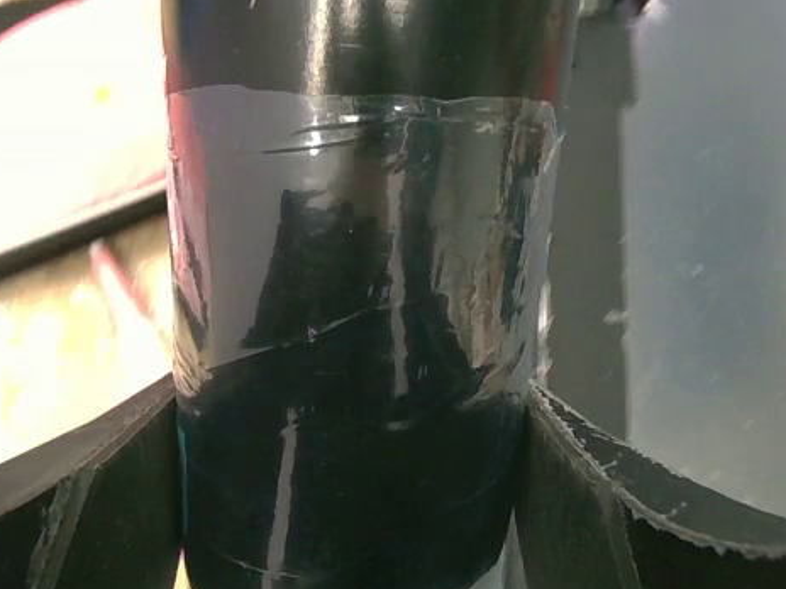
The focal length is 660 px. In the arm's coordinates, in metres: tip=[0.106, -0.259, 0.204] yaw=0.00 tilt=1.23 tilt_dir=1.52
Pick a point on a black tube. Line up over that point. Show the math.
Black tube: pixel (368, 66)
Spot straight below the gripper: (355, 385)
Offset right in the image ≈ -0.007 m
Offset up in the image ≈ 0.021 m
Image right, in the arm's axes = (cos(yaw), sin(yaw)) = (cos(0.00), sin(0.00)) = (1.000, 0.000)
Image up, in the arm's axes = (-sin(yaw), cos(yaw)) = (0.000, 1.000)
Move = offset right × image right + offset up × image up = -0.007 × (1.000, 0.000) + 0.021 × (0.000, 1.000) = (-0.007, 0.021) m
Goal = tip + move = (0.106, -0.259) + (-0.007, 0.021) = (0.099, -0.238) m
Length of the move = √((-0.007)² + 0.021²) = 0.022 m
Lined up already (within 0.02 m)? 0.022 ≥ 0.02, so no
